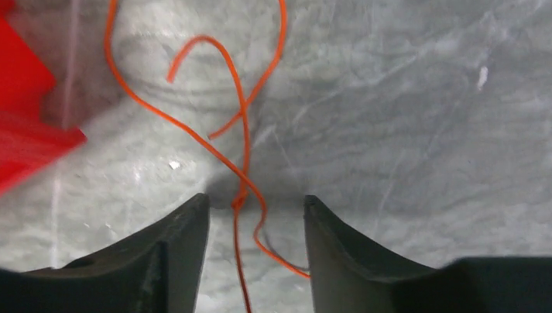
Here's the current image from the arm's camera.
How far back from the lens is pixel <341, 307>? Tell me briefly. Somewhere near 7 centimeters.
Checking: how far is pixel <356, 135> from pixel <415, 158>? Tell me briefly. 3 centimeters or so.
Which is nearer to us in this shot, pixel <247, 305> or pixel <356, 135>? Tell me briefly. Pixel <356, 135>, I think.
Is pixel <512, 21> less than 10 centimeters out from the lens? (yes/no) No.
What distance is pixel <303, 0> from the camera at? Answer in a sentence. It's 12 centimeters away.
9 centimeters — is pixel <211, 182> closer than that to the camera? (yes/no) No.
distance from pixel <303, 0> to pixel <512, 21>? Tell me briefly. Estimated: 8 centimeters.
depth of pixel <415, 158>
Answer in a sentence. Pixel <415, 158> sits about 14 centimeters away.
